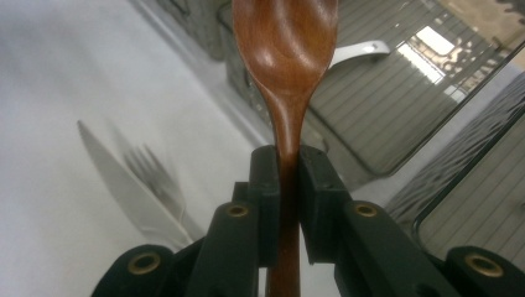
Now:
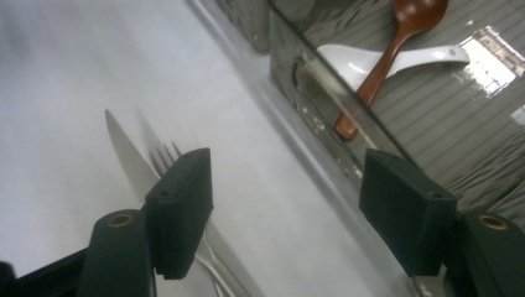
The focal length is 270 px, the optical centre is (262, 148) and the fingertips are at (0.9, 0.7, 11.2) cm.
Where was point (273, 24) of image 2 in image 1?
[223, 36]
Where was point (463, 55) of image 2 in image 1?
[384, 47]
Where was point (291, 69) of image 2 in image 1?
[243, 73]
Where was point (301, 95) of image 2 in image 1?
[254, 94]
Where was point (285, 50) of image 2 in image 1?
[236, 57]
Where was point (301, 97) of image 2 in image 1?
[254, 95]
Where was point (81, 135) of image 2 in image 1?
[55, 146]
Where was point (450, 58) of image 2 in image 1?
[374, 51]
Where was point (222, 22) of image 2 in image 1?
[180, 35]
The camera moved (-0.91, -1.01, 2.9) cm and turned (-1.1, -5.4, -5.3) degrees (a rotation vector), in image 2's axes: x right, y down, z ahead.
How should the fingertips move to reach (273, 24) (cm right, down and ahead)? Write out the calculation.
Same point in image 1: (223, 36)
Lens distortion: small
With the camera's turn undone = (223, 36) rotated by (1.1, 5.4, 5.3) degrees = (259, 29)
Shift in x = 259 - 273 = -14 px
Pixels from centre = 259 - 262 = -3 px
Depth = (focal length * move right - pixels from centre * move ahead) / shift = (270 * (-0.91) - (-3) * 2.9) / (-14) = (-245.7 - (-8.7)) / (-14) = -237 / (-14) = 16.9 cm
Right of the camera = (x - centre x) * depth / focal length = (273 - 262) * 16.9 / 270 = 0.7 cm
Down from the camera = (y - centre y) * depth / focal length = (24 - 148) * 16.9 / 270 = -7.8 cm
From the fingertips = (right, down, depth) - fingertips = (0.7, -7.8, 16.9) - (0.9, 0.7, 11.2) = (-0.2, -8.5, 5.7) cm
Between the fingers? no
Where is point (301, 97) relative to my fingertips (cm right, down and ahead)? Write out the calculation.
Same point in image 1: (254, 95)
Lens distortion: small
With the camera's turn undone = (254, 95) rotated by (1.1, 5.4, 5.3) degrees = (285, 90)
Shift in x = 285 - 301 = -16 px
Pixels from centre = 285 - 262 = 23 px
Depth = (focal length * move right - pixels from centre * move ahead) / shift = (270 * (-0.91) - 23 * 2.9) / (-16) = (-245.7 - 66.7) / (-16) = -312.4 / (-16) = 19.5 cm
Right of the camera = (x - centre x) * depth / focal length = (301 - 262) * 19.5 / 270 = 2.8 cm
Down from the camera = (y - centre y) * depth / focal length = (97 - 148) * 19.5 / 270 = -3.7 cm
From the fingertips = (right, down, depth) - fingertips = (2.8, -3.7, 19.5) - (0.9, 0.7, 11.2) = (1.9, -4.4, 8.3) cm
Between the fingers? no
